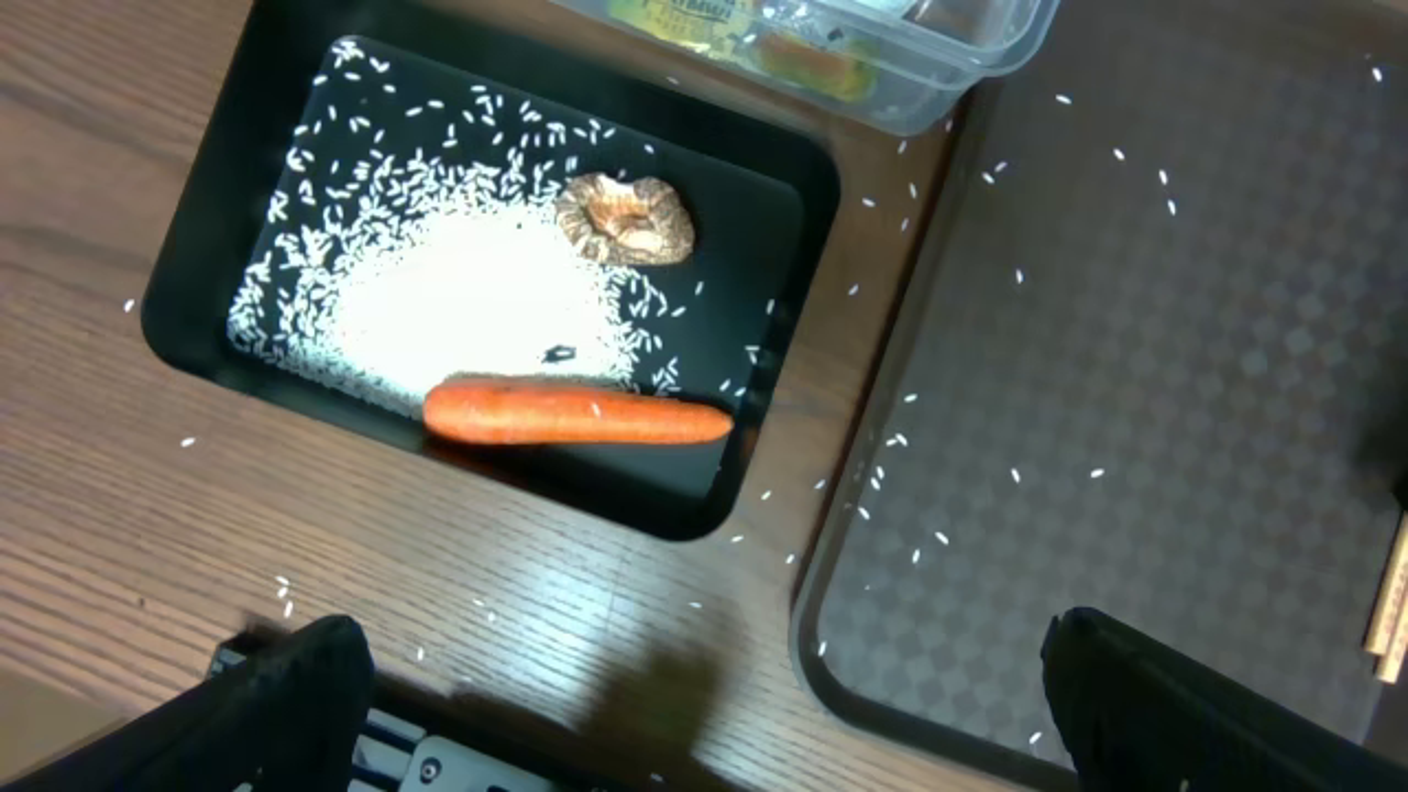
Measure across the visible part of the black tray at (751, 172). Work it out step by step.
True size ≈ 28.5 cm
Opposite edges: (200, 152), (783, 355)
Size in pixels = sqrt((783 - 200)^2 + (355 - 152)^2) = 617 px
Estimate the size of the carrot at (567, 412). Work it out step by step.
True size ≈ 13.5 cm
Opposite edges: (423, 412), (722, 412)
Size in pixels = 722 - 423 = 299 px
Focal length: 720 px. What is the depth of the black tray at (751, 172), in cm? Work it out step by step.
Depth = focal length * true size / size in pixels = 720 * 28.5 / 617 = 33.3 cm
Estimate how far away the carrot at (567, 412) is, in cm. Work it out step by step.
Depth = focal length * true size / size in pixels = 720 * 13.5 / 299 = 32.5 cm
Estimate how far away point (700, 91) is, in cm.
34.8
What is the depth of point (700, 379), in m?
0.34
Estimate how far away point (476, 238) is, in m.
0.35
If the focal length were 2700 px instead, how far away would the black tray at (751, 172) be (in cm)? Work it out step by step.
Depth = focal length * true size / size in pixels = 2700 * 28.5 / 617 = 124.7 cm
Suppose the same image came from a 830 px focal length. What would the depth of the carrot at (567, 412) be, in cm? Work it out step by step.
Depth = focal length * true size / size in pixels = 830 * 13.5 / 299 = 37.5 cm
